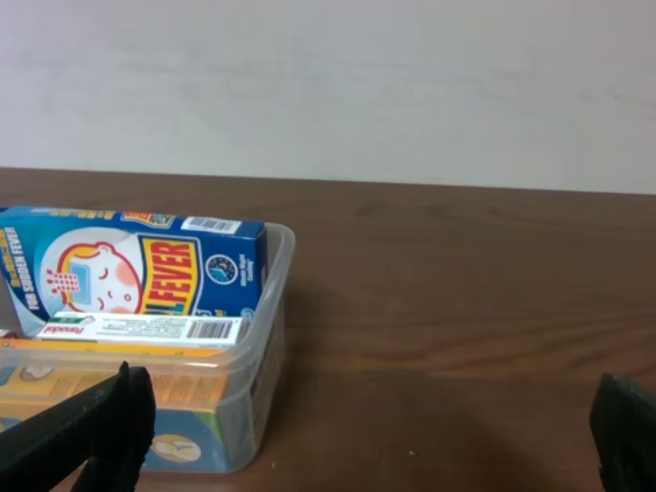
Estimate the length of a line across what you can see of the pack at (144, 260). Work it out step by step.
Actual size: about 18.0 cm
Opposite edges: (3, 273), (266, 249)
Size in pixels = sqrt((266 - 3)^2 + (273 - 249)^2) = 264 px
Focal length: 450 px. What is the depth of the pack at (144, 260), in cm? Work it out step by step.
Distance = focal length * actual size / size in pixels = 450 * 18.0 / 264 = 30.7 cm
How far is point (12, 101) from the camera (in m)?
0.559
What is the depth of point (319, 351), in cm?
33.3
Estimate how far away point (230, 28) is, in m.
0.515
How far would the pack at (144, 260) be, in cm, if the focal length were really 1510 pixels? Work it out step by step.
Distance = focal length * actual size / size in pixels = 1510 * 18.0 / 264 = 103.0 cm
